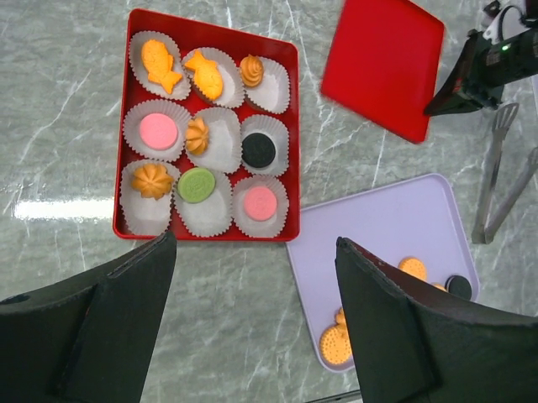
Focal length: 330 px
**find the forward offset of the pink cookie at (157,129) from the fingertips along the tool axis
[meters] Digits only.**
0.235

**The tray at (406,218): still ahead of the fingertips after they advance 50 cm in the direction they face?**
No.

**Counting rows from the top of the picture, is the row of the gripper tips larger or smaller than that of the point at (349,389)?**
Smaller.

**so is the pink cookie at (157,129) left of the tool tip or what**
Yes.

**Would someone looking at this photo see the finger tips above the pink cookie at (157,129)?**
No.

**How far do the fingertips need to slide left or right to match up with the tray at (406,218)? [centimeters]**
right by 21.8

